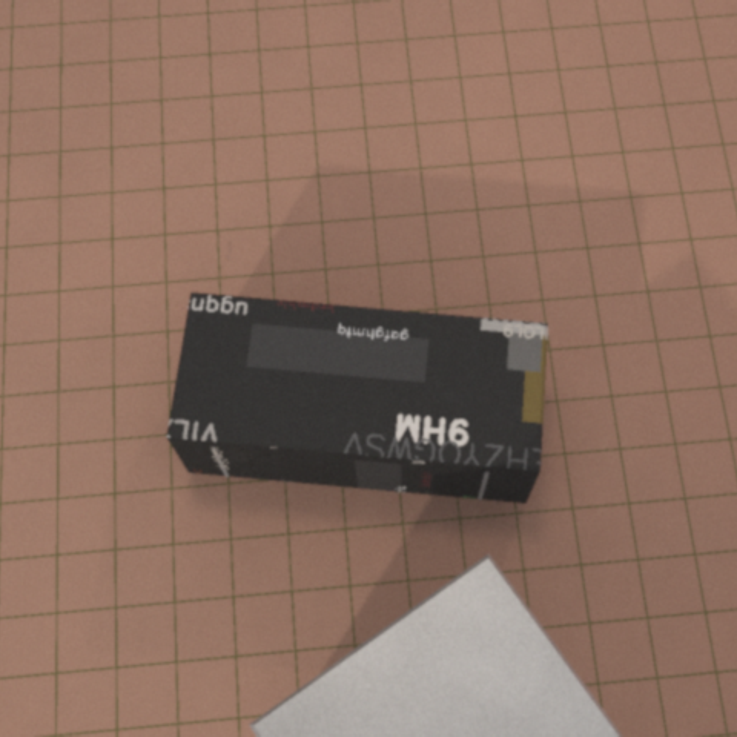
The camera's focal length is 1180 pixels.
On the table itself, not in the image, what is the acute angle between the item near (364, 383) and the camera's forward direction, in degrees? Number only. 81
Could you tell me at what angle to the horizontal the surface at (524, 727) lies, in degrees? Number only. 0
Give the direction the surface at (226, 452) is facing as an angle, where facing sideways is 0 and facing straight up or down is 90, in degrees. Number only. 0
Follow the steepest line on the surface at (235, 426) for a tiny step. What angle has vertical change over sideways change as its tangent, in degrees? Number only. 0
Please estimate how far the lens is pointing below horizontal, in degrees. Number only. 70
